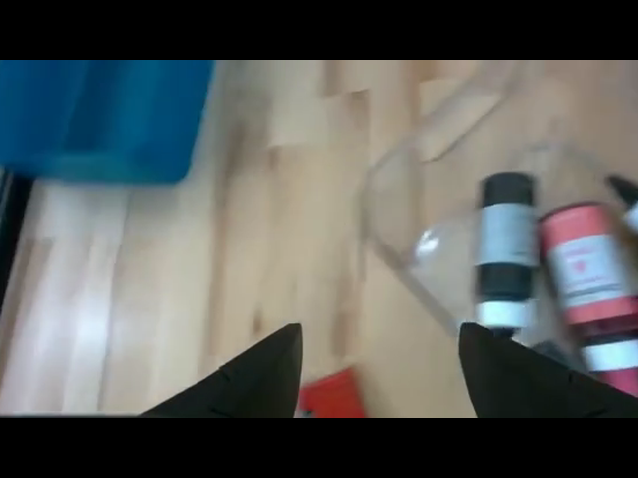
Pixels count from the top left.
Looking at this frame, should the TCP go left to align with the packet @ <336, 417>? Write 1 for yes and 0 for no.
1
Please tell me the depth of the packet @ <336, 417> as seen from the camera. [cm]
about 25 cm
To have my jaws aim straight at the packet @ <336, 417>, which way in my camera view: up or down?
down
